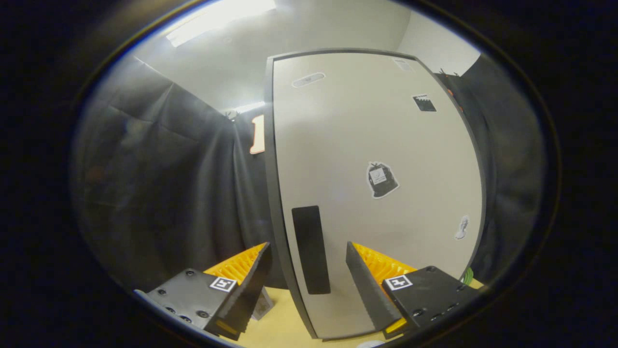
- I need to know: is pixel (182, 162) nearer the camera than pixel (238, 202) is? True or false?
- True.
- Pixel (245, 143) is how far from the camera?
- 101.1 cm.
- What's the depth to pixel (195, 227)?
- 57.2 cm.
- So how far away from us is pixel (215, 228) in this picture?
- 67.0 cm.
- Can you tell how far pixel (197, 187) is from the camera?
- 66.3 cm.
